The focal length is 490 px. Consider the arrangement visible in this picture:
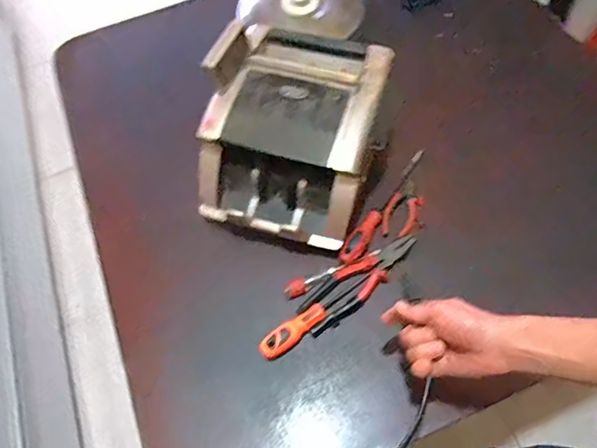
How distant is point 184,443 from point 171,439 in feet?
0.06

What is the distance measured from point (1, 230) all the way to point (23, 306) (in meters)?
0.21

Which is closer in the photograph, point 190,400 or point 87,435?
point 190,400

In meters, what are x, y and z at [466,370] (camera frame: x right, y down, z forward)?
(0.180, 0.158, 0.530)

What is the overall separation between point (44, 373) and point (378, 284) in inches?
40.29

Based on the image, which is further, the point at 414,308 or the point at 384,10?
the point at 384,10

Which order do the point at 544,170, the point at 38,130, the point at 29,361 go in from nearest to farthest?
the point at 544,170
the point at 29,361
the point at 38,130

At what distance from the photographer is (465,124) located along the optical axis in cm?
107.7

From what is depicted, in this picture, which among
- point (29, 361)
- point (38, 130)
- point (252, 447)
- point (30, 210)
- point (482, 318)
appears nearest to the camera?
point (482, 318)

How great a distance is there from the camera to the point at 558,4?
1.56 m

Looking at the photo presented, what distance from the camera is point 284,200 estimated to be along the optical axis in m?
0.76

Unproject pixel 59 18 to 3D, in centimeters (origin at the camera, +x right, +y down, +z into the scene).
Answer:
(-112.6, -97.0, 232.7)

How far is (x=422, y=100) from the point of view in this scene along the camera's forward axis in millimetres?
1107

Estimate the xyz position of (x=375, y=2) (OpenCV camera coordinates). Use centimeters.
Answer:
(21.3, -61.0, 135.8)

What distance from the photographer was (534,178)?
1022mm

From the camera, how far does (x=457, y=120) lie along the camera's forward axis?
3.552 feet

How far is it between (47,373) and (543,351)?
1.26 metres

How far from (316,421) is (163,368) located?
0.23 metres

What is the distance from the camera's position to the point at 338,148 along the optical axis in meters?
0.68

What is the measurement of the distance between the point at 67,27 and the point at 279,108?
2.14 meters

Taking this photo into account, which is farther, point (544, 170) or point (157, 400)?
point (544, 170)

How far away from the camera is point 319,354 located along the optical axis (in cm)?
70.6

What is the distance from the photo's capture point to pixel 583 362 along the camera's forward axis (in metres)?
0.46
